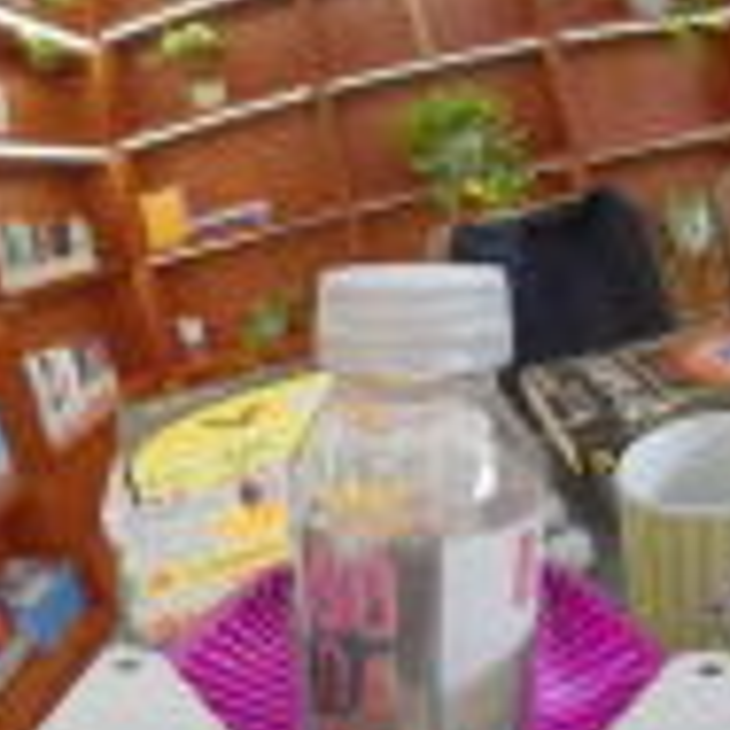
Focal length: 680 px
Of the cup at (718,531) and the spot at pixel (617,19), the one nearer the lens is the cup at (718,531).
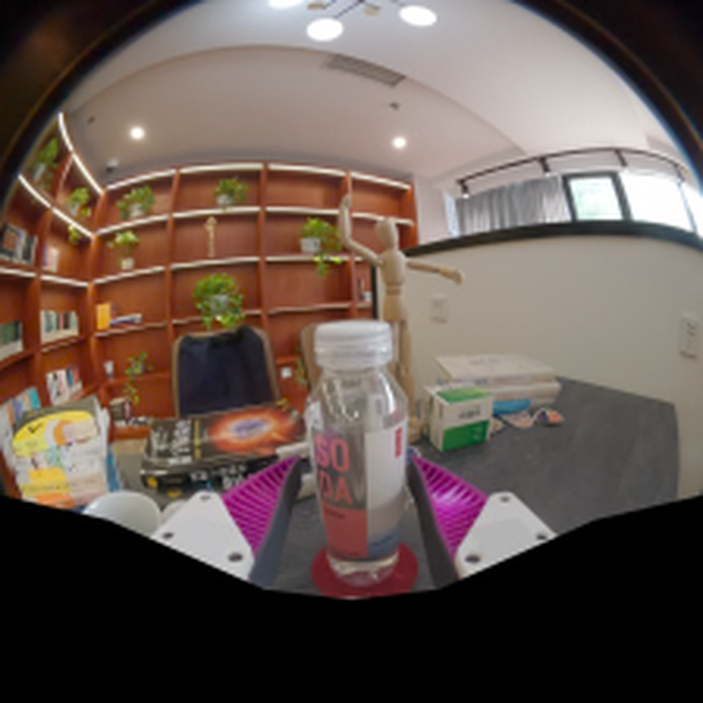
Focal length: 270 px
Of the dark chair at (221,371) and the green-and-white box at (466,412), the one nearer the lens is the green-and-white box.
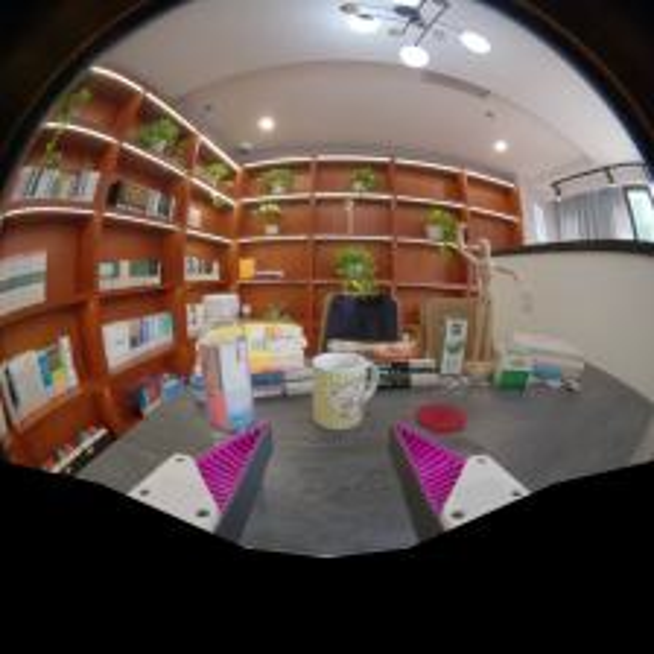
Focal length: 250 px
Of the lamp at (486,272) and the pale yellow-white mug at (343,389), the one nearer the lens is the pale yellow-white mug.
